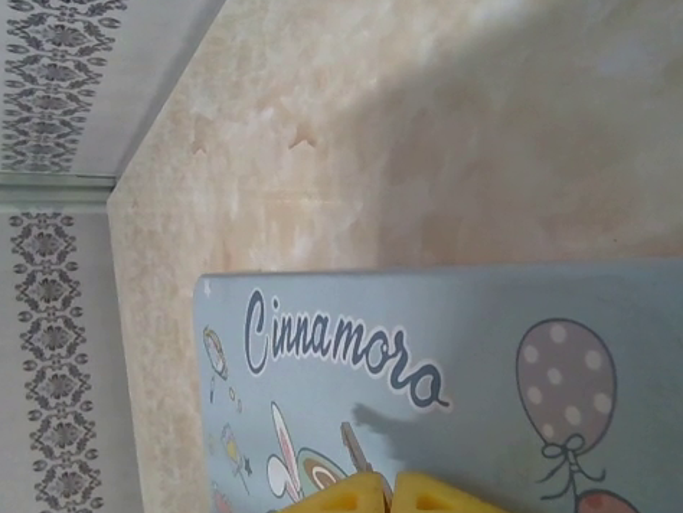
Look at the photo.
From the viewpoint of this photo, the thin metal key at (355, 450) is 110 mm away.
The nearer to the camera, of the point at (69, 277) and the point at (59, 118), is the point at (59, 118).
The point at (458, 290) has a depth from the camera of 85 mm.
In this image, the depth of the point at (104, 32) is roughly 452 mm.
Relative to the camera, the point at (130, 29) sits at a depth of 451 mm.
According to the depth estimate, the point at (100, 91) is 542 mm from the camera.
